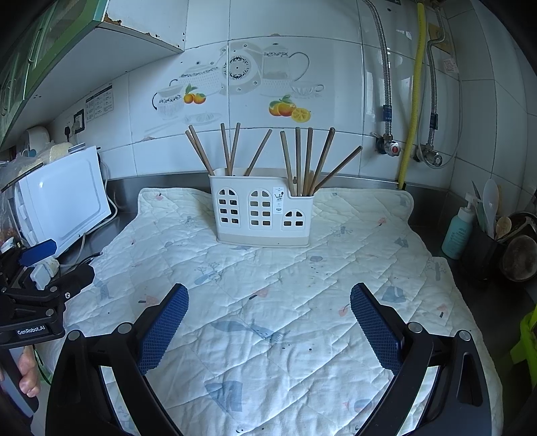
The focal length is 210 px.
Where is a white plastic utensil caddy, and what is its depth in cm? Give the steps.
Position in the image: (256, 211)
Edges: (213, 207), (311, 207)
Apparent size = 311 − 213 = 98 px
Real size ≈ 18.7 cm
Distance from the camera = focal length × real size ÷ apparent size = 210 × 18.7 ÷ 98 = 40.1 cm
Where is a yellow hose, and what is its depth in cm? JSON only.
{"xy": [401, 170], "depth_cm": 44.4}
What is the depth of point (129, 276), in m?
0.317
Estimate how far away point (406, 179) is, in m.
0.458
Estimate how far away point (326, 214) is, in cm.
50.6
